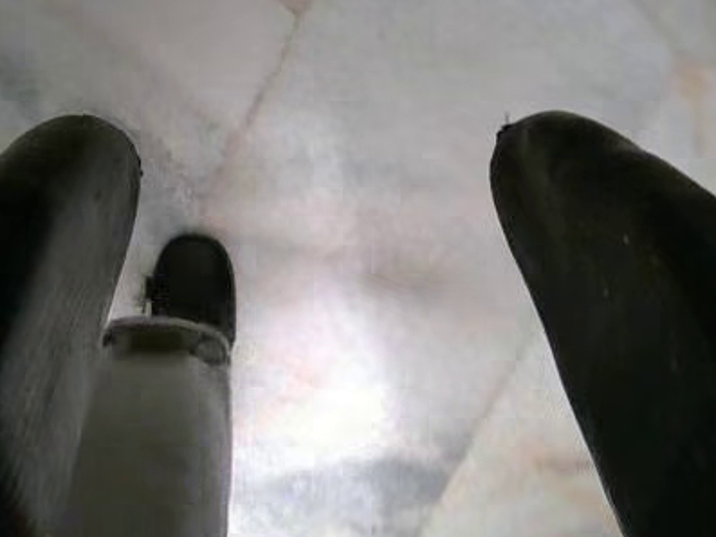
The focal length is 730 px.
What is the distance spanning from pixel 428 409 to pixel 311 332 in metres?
0.13

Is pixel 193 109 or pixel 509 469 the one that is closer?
pixel 193 109

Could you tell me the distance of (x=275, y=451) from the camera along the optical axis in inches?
26.10

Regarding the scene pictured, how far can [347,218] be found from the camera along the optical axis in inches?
25.20

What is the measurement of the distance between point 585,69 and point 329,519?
18.56 inches

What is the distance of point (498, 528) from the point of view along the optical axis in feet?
2.31

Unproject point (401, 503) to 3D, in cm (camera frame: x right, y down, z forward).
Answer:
(3.9, 21.7, 68.7)

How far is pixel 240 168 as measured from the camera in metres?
0.62

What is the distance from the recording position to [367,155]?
63.5cm

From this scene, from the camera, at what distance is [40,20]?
57.3cm

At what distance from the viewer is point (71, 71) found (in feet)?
1.92

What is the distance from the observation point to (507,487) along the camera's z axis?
69.8 cm

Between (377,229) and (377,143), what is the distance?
0.08 m

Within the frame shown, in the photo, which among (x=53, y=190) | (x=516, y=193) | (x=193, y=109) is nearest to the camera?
(x=53, y=190)

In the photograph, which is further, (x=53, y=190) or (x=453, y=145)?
(x=453, y=145)

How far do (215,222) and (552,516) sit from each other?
1.378 ft

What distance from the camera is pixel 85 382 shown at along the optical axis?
7.6 cm

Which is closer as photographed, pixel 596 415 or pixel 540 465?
pixel 596 415

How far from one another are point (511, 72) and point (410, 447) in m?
0.35

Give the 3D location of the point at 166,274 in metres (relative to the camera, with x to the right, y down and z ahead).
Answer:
(-0.162, 0.005, 0.608)

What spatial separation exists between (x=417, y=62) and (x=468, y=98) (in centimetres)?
5.5

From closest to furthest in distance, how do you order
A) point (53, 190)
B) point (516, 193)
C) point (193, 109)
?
point (53, 190) → point (516, 193) → point (193, 109)

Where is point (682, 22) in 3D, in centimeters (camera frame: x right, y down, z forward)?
(29.4, -22.4, 66.5)
